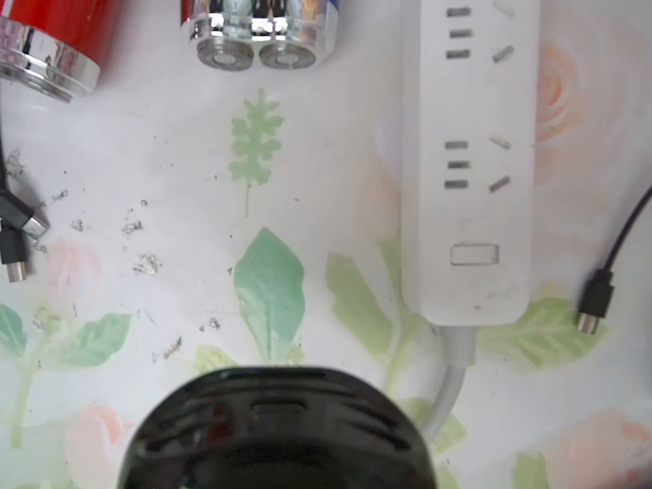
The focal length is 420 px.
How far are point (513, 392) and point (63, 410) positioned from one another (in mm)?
202

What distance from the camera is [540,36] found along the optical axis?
183 millimetres

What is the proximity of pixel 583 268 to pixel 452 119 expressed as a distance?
0.088 m

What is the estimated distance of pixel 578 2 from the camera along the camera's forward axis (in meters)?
0.183

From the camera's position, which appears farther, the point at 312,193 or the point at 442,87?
the point at 312,193

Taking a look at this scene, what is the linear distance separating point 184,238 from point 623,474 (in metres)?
0.216

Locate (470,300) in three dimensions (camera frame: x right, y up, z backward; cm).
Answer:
(5.1, -2.0, -16.0)

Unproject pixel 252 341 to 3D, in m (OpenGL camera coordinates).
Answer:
(-0.033, -0.040, -0.181)

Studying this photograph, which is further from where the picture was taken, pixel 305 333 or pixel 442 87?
pixel 305 333

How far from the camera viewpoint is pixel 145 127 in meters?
0.172

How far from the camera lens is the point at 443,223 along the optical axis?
158 millimetres

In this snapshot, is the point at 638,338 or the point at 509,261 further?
the point at 638,338

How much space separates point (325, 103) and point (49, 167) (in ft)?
0.393

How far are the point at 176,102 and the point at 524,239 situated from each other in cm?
14.2

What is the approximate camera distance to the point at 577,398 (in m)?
0.195

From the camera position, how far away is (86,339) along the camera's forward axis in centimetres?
17.6

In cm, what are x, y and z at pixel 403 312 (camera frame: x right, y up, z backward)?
(3.2, -2.8, -18.5)

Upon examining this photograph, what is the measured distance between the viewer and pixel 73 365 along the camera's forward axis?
0.176m

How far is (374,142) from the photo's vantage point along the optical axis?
17.8 cm

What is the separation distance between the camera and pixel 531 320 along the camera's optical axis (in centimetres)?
19.1

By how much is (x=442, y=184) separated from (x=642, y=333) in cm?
11.3
